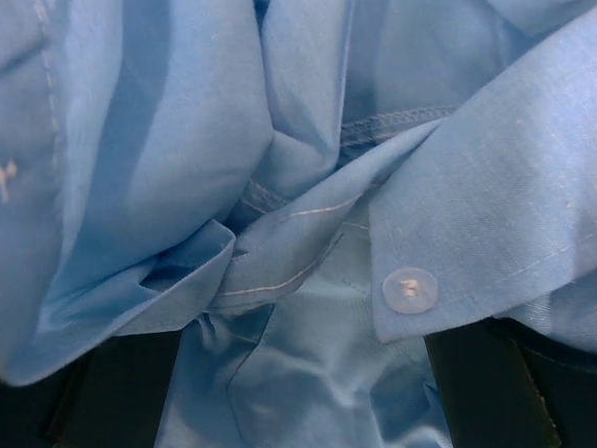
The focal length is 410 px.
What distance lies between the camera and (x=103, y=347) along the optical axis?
0.089 meters

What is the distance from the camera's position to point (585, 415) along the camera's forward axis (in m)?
0.060

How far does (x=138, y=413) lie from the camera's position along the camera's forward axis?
0.349 ft

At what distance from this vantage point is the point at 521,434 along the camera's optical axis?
0.254 feet

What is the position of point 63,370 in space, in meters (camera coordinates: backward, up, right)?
(-0.075, -0.027, -0.044)

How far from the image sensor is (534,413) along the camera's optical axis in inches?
2.88

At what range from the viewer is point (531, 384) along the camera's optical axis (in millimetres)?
75

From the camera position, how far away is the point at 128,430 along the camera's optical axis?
0.329 feet

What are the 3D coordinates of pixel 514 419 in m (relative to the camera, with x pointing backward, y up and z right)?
(-0.080, -0.040, 0.044)

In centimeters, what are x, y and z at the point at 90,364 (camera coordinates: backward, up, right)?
(-8.3, -2.9, -4.3)

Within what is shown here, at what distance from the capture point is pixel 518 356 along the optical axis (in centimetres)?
8.0

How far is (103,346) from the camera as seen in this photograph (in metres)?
0.089
